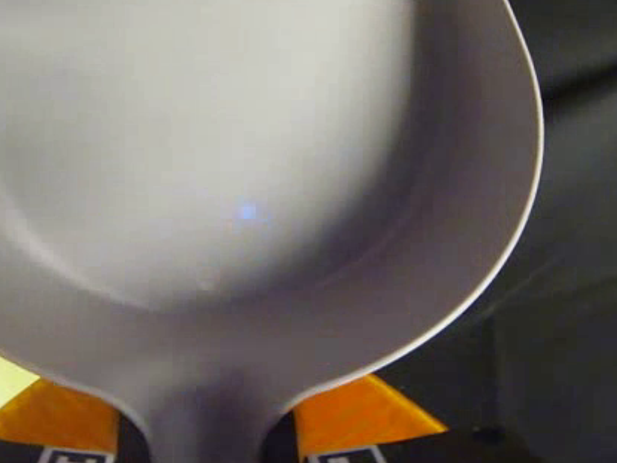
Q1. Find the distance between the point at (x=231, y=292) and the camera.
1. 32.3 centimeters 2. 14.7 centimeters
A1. 2

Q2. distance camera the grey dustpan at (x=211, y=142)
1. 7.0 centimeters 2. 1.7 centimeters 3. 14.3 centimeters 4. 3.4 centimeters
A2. 3

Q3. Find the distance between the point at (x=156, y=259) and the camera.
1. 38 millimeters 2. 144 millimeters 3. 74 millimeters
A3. 2

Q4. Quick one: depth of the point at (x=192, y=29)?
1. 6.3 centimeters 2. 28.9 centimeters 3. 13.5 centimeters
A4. 3

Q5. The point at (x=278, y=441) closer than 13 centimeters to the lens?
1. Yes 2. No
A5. 1

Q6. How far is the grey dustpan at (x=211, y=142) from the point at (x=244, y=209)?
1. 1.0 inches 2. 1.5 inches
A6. 1

